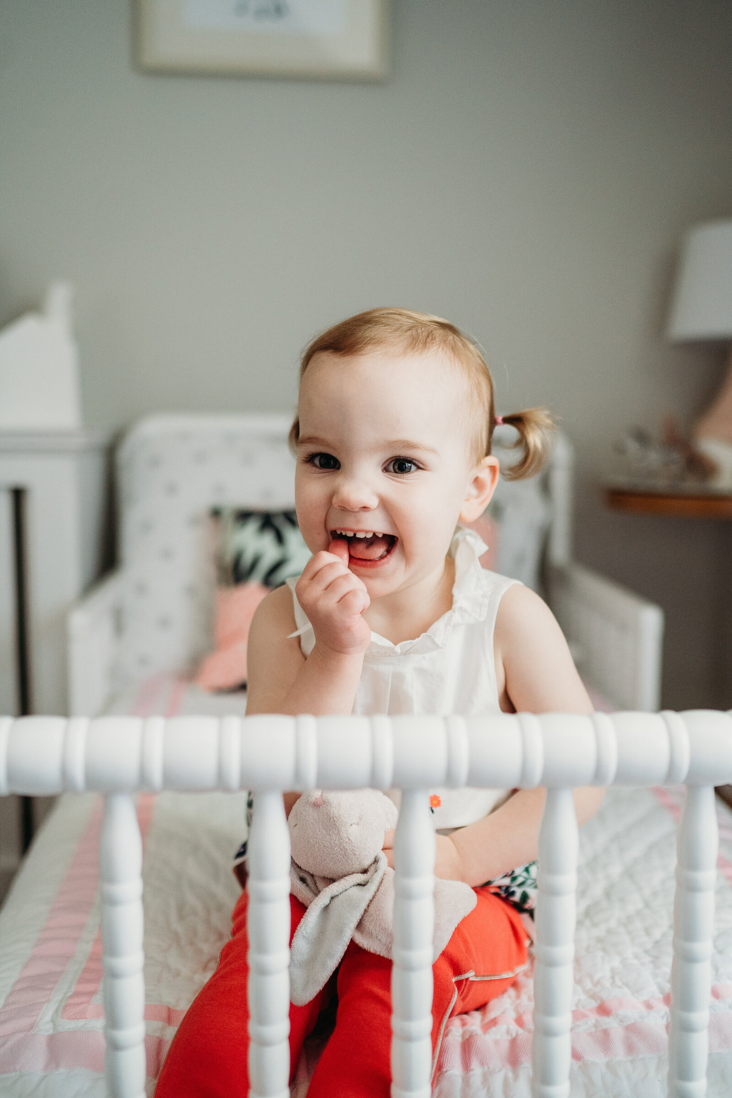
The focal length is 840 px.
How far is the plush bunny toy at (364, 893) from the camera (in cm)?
65.1
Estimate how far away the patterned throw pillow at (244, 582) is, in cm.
156.9
